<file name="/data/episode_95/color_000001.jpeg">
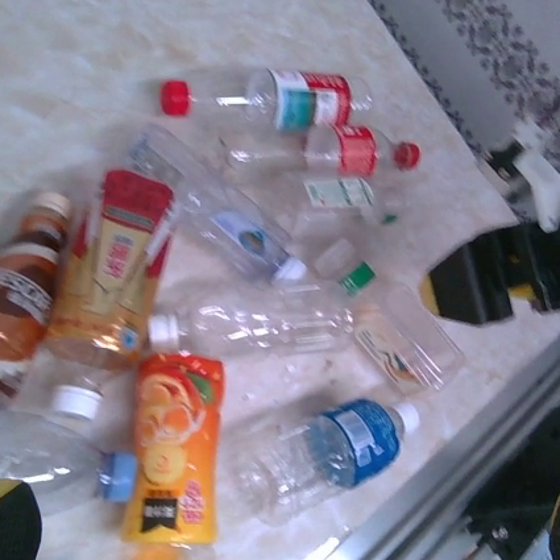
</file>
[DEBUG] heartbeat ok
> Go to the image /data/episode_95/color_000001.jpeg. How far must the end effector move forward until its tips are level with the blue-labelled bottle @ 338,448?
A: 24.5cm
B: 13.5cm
A
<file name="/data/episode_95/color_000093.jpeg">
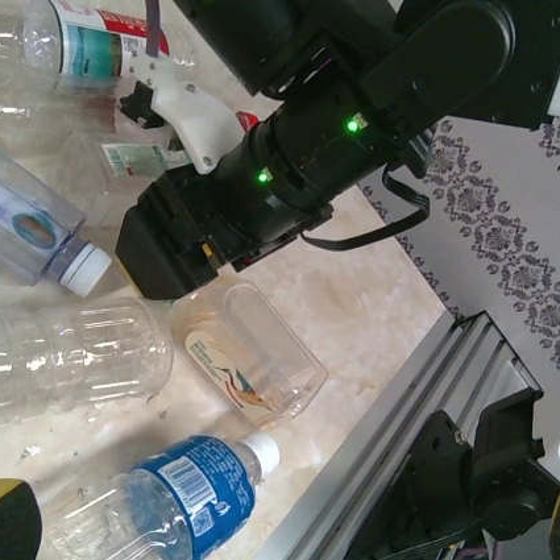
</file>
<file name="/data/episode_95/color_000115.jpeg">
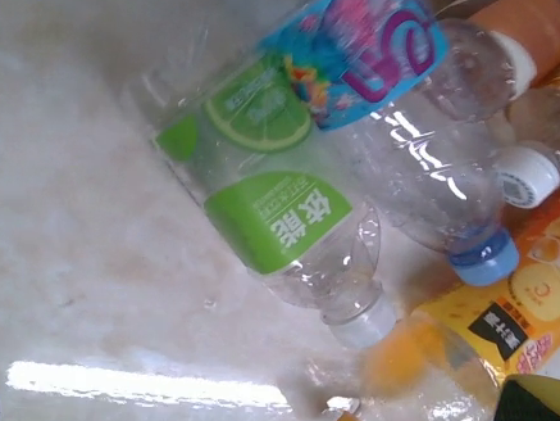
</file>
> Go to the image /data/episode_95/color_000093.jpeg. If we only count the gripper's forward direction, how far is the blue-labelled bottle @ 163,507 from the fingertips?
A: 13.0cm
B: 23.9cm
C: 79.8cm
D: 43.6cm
A
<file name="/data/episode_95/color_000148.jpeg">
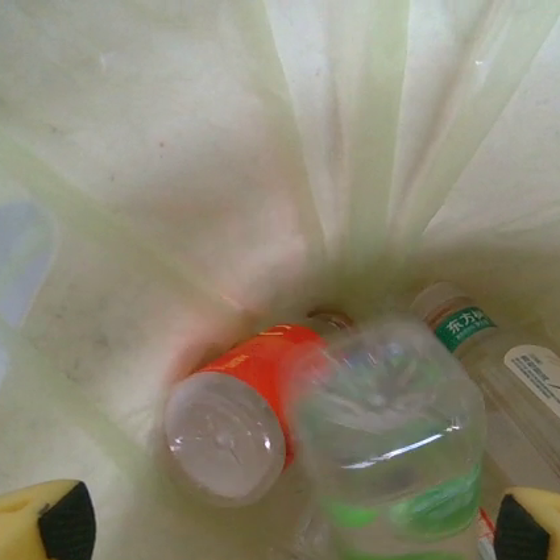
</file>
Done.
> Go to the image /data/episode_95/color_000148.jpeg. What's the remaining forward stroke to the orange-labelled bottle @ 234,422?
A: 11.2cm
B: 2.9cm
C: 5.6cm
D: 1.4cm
A
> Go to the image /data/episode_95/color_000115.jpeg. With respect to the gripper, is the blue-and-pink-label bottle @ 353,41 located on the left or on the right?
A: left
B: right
B
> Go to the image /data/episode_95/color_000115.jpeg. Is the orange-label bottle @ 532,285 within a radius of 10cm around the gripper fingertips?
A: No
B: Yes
A
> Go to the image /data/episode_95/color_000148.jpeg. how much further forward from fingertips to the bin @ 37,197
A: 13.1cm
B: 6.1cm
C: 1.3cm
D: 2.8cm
B
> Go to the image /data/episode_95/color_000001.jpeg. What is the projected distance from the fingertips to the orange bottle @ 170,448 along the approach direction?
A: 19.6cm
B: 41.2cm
A
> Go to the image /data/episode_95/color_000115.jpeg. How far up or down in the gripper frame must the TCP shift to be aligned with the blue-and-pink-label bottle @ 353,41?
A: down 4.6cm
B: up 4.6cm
B
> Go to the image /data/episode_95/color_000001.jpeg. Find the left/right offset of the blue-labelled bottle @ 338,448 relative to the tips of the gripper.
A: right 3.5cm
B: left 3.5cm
A
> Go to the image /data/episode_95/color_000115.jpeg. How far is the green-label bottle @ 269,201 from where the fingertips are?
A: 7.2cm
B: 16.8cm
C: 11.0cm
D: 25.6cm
C
